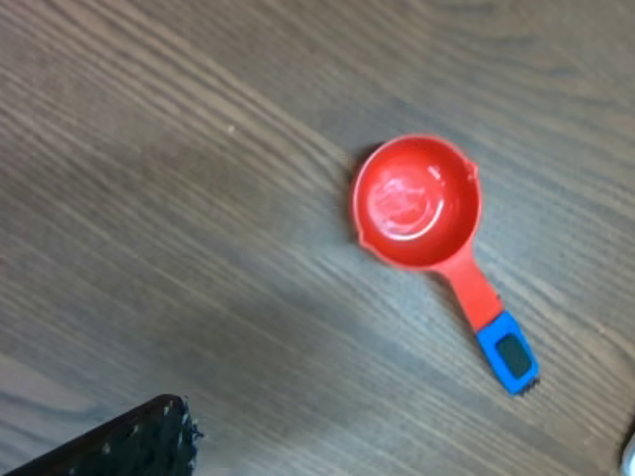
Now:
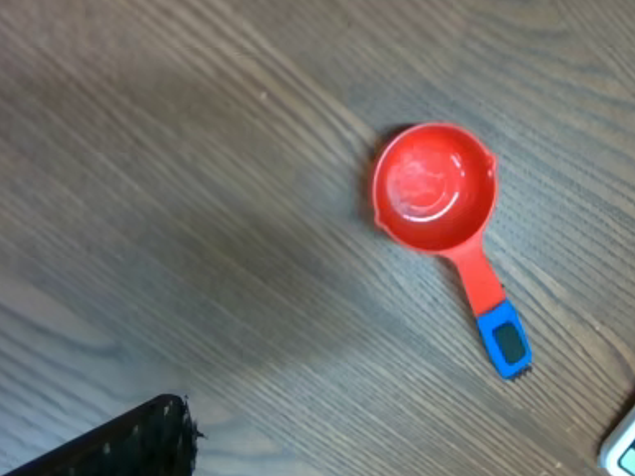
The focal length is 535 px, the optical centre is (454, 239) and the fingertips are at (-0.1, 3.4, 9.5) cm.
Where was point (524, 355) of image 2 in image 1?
[530, 367]
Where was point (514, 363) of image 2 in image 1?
[521, 377]
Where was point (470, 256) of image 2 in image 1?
[461, 269]
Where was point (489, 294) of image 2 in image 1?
[487, 307]
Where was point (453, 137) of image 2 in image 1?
[429, 148]
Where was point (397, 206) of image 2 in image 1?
[381, 226]
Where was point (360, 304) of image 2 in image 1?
[354, 334]
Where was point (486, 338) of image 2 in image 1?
[489, 354]
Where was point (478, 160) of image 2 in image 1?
[457, 168]
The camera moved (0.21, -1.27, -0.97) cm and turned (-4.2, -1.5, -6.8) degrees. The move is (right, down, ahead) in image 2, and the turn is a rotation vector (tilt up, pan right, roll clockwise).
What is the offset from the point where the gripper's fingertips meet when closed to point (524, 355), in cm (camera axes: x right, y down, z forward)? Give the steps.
Same point in image 1: (530, 367)
Lens distortion: small
Corrected for the turn = (530, 367) rotated by (4.2, 1.5, 6.8) degrees = (530, 335)
Shift in y = 335 − 355 = -20 px
Pixels from centre = 335 − 239 = 96 px
Depth = (focal length × move down − pixels from centre × move ahead) ÷ shift = (535 × (-1.27) − 96 × (-0.97)) ÷ (-20) = (-679.45 − (-93.12)) ÷ (-20) = -586.33 ÷ (-20) = 29.3 cm
Right of the camera = (x − centre x) × depth ÷ focal length = (524 − 454) × 29.3 ÷ 535 = 3.8 cm
Down from the camera = (y − centre y) × depth ÷ focal length = (355 − 239) × 29.3 ÷ 535 = 6.4 cm
Offset = (right, down, depth) − fingertips = (3.8, 6.4, 29.3) − (-0.1, 3.4, 9.5) = (3.9, 3.0, 19.8) cm
Between the fingers? no
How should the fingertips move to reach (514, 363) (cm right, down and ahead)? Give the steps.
Same point in image 1: (521, 377)
Lens distortion: small
Corrected for the turn = (521, 377) rotated by (4.2, 1.5, 6.8) degrees = (520, 344)
Shift in y = 344 − 363 = -19 px
Pixels from centre = 344 − 239 = 105 px
Depth = (focal length × move down − pixels from centre × move ahead) ÷ shift = (535 × (-1.27) − 105 × (-0.97)) ÷ (-19) = (-679.45 − (-101.85)) ÷ (-19) = -577.6 ÷ (-19) = 30.4 cm
Right of the camera = (x − centre x) × depth ÷ focal length = (514 − 454) × 30.4 ÷ 535 = 3.4 cm
Down from the camera = (y − centre y) × depth ÷ focal length = (363 − 239) × 30.4 ÷ 535 = 7.0 cm
Offset = (right, down, depth) − fingertips = (3.4, 7.0, 30.4) − (-0.1, 3.4, 9.5) = (3.5, 3.6, 20.9) cm
Between the fingers? no
